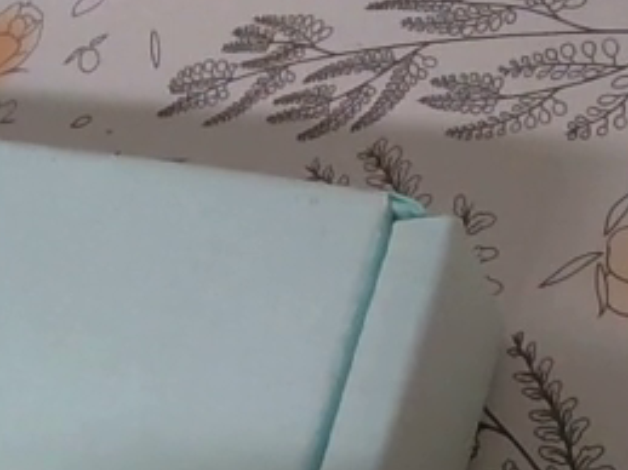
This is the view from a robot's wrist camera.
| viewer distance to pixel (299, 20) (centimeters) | 17 |
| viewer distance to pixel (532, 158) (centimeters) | 14 |
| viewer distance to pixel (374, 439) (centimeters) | 10 |
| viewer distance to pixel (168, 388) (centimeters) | 11 |
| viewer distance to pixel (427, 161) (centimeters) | 15 |
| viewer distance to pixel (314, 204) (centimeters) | 11 |
